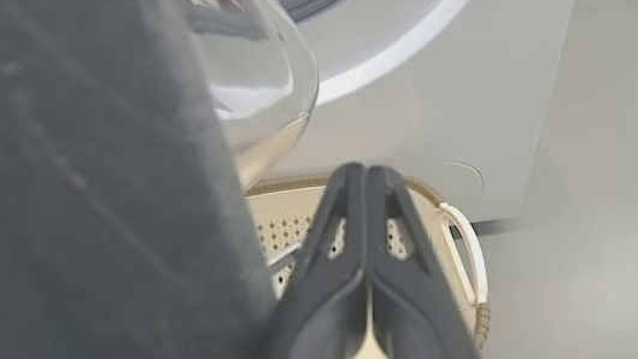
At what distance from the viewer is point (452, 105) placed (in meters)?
0.497

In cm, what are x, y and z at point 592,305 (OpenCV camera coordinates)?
(25.9, 11.8, 57.1)

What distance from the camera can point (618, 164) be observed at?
2.219 feet

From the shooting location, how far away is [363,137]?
513 mm

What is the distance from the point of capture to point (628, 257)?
600mm

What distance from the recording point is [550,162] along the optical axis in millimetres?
683

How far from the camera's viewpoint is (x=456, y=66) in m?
0.464

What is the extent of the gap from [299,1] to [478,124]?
204 millimetres

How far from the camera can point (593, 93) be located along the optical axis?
752 millimetres

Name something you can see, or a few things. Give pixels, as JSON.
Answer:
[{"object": "basket", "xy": [454, 245]}]

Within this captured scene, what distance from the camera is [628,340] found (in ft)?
1.799

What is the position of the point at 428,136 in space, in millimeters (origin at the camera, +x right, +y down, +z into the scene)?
(98, -37, 525)

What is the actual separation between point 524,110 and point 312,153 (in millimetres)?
191
